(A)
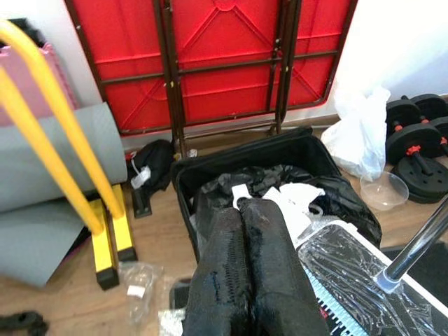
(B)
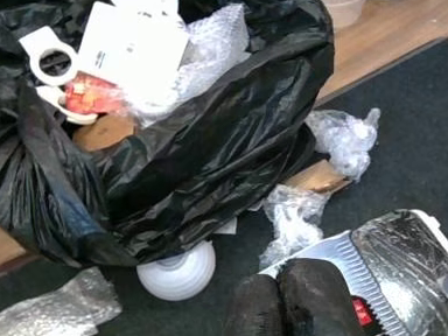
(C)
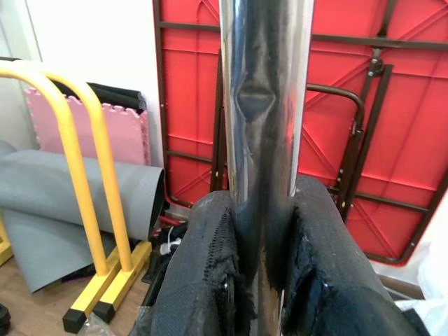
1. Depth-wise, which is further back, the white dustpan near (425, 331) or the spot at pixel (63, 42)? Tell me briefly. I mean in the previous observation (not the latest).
The spot at pixel (63, 42), by depth.
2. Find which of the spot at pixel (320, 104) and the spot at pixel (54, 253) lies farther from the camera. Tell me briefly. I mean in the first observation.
My answer is the spot at pixel (320, 104).
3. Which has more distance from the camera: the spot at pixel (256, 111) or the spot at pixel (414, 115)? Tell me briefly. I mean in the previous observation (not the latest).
The spot at pixel (414, 115) is further away.
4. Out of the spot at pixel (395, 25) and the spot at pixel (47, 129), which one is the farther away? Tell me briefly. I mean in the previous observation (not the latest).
It's the spot at pixel (395, 25).
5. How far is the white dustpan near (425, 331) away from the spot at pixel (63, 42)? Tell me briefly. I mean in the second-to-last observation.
Estimated: 624 mm.
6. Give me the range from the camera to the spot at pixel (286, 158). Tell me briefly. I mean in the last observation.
Maybe 64 mm.
